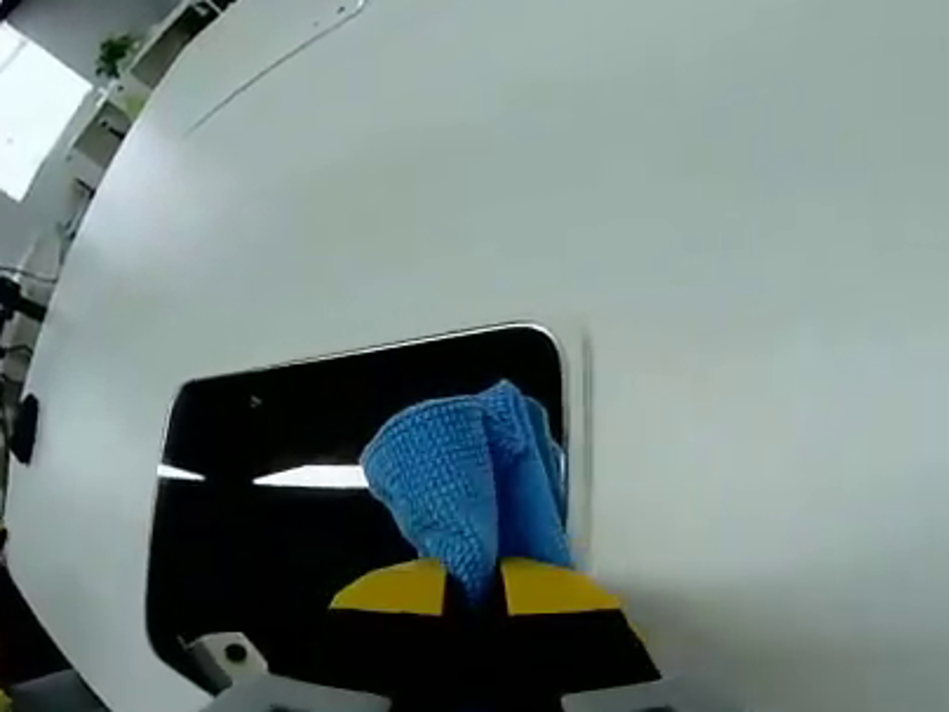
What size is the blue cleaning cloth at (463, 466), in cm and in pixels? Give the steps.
True span ≈ 3.6 cm
Edges: (438, 401), (498, 557)
Apparent span = sqrt((498 - 438)^2 + (557 - 401)^2) = 167 px
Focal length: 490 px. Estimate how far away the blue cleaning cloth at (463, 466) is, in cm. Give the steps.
Depth = focal length * true span / apparent span = 490 * 3.6 / 167 = 10.6 cm
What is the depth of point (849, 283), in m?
0.108
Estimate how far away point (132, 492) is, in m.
0.257
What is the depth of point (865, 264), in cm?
10.6
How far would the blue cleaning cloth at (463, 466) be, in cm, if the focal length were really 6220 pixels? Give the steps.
Depth = focal length * true span / apparent span = 6220 * 3.6 / 167 = 134.1 cm
